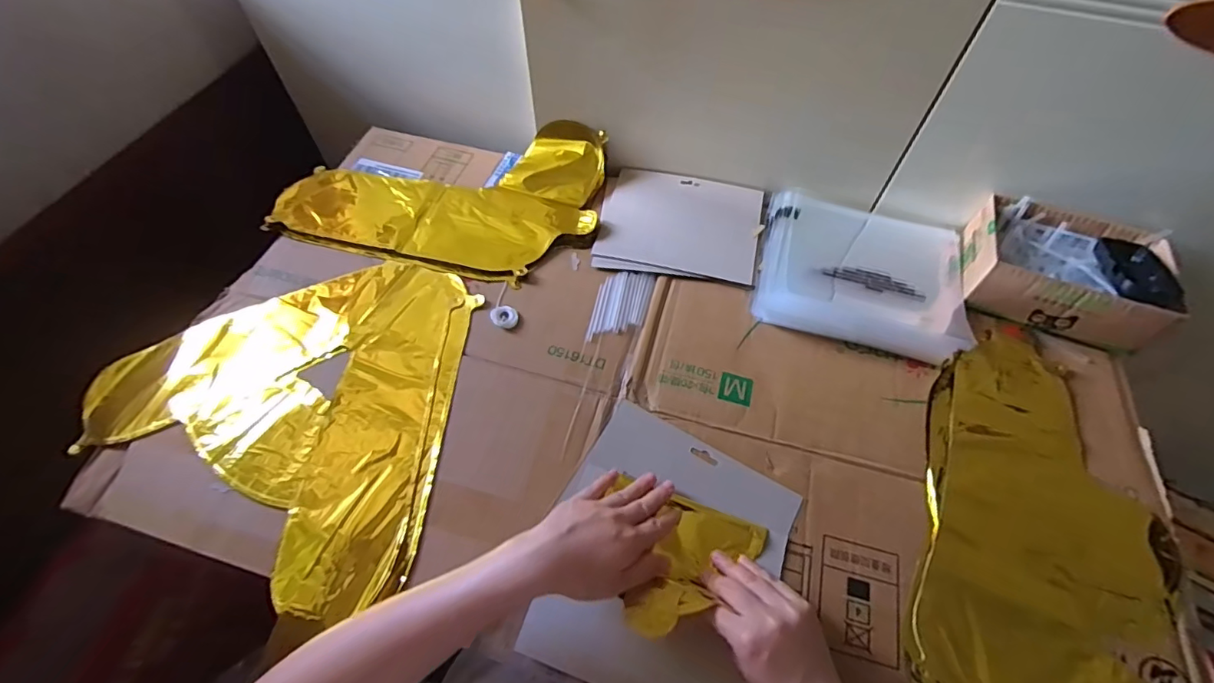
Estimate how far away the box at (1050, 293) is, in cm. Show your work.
Opposite edges: (959, 254), (1186, 312)
Actual span ≈ 25.9 cm
Span in the image = √((1186 - 959)² + (312 - 254)²) = 234 px
Focal length ≈ 530 px
Distance from the camera = focal length · actual span / span in the image = 530 · 25.9 / 234 = 58.7 cm
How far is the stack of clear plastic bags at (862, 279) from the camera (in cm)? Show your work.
Opposite edges: (755, 284), (975, 340)
Actual span ≈ 27.2 cm
Span in the image = √((975 - 755)² + (340 - 284)²) = 227 px
Distance from the camera = focal length · actual span / span in the image = 530 · 27.2 / 227 = 63.5 cm
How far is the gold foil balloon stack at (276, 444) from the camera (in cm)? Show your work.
Opposite edges: (388, 262), (294, 617)
Actual span ≈ 37.0 cm
Span in the image = √((388 - 294)² + (617 - 262)²) = 367 px
Distance from the camera = focal length · actual span / span in the image = 530 · 37.0 / 367 = 53.4 cm
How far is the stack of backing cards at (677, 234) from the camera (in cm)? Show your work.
Opposite edges: (599, 216), (758, 235)
Actual span ≈ 20.0 cm
Span in the image = √((758 - 599)² + (235 - 216)²) = 160 px
Distance from the camera = focal length · actual span / span in the image = 530 · 20.0 / 160 = 66.2 cm
